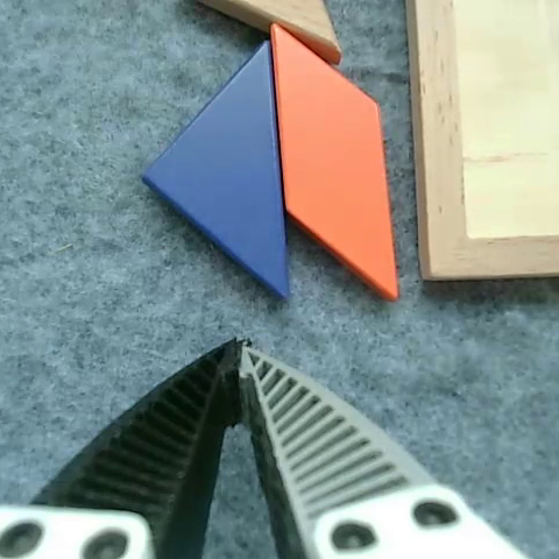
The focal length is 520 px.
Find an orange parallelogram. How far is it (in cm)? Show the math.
Location: (332, 151)
Opposite edges: (282, 167), (383, 156)
Span in the image = √((383 − 282)² + (167 − 156)²) = 102 px
Physical span ≈ 2.5 cm
Distance from the camera = focal length × physical span ÷ span in the image = 520 × 2.5 ÷ 102 = 12.7 cm
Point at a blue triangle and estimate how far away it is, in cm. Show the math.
Location: (218, 174)
Opposite edges: (143, 179), (279, 169)
Span in the image = √((279 − 143)² + (179 − 169)²) = 136 px
Physical span ≈ 3.3 cm
Distance from the camera = focal length × physical span ÷ span in the image = 520 × 3.3 ÷ 136 = 12.6 cm
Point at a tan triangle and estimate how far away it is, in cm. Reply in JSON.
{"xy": [304, 18], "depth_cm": 13.1}
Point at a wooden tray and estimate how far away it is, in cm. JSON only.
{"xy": [526, 86], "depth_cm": 13.4}
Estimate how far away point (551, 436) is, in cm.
12.9
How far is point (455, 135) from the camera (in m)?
0.13
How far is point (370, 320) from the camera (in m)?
0.13
